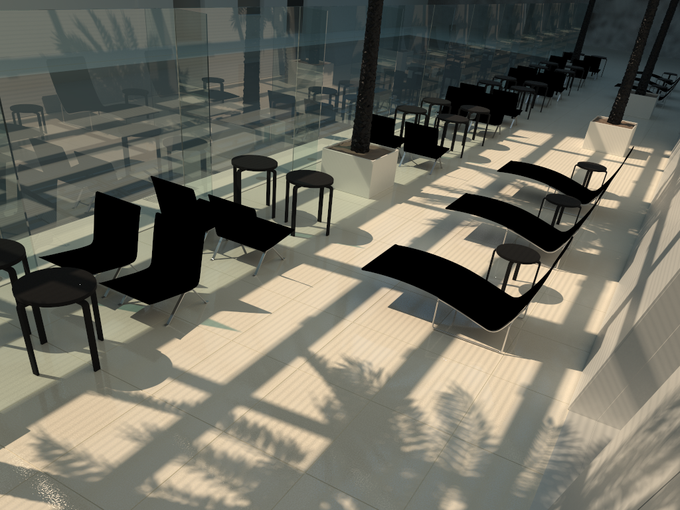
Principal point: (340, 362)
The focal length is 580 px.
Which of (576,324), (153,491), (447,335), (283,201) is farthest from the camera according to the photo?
(283,201)

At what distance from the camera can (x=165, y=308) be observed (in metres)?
6.42

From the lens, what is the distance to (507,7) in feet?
57.8

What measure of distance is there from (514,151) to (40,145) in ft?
35.2

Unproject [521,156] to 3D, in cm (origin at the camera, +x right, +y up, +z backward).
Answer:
(418, 475, -1333)

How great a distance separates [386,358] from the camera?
6031mm

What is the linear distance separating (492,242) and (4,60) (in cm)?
659

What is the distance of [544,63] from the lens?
22.1 metres

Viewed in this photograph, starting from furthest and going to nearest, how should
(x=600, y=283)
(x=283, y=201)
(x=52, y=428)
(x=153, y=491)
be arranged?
(x=283, y=201) > (x=600, y=283) > (x=52, y=428) > (x=153, y=491)

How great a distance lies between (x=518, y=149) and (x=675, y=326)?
10.3m

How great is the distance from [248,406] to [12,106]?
156 inches

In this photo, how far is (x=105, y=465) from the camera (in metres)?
4.47

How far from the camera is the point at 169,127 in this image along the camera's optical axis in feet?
25.5

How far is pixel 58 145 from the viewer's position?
6.46 metres

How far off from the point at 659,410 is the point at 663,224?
5466 mm

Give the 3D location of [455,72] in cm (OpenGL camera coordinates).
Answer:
(319, 804, -1602)

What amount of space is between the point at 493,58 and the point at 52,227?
1643 cm

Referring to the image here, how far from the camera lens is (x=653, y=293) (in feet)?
16.3

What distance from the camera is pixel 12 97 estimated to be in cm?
584

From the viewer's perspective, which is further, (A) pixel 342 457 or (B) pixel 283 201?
(B) pixel 283 201

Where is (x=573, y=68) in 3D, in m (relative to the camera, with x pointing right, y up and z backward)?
(8.75, 11.02, -21.70)

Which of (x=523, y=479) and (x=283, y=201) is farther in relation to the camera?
(x=283, y=201)

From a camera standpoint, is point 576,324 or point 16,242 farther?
point 576,324
